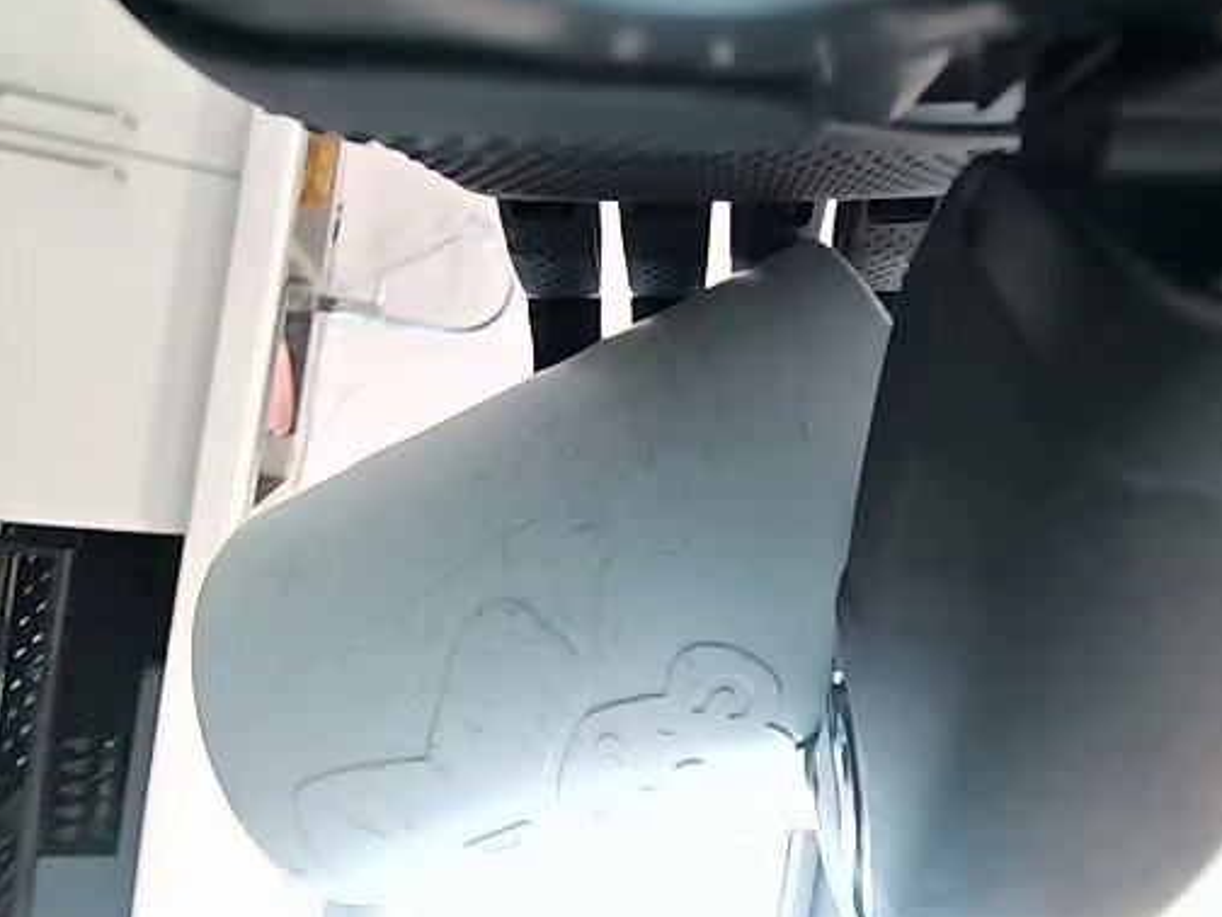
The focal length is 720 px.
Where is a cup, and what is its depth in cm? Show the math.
Position in the image: (534, 610)
Edge pixels: (480, 403), (663, 773)
Size in the image = √((663 − 480)² + (773 − 403)²) = 413 px
Real size ≈ 5.1 cm
Distance from the camera = focal length × real size / size in the image = 720 × 5.1 / 413 = 8.9 cm
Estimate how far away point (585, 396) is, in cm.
9.1
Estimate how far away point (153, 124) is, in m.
0.81
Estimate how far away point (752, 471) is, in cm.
8.0
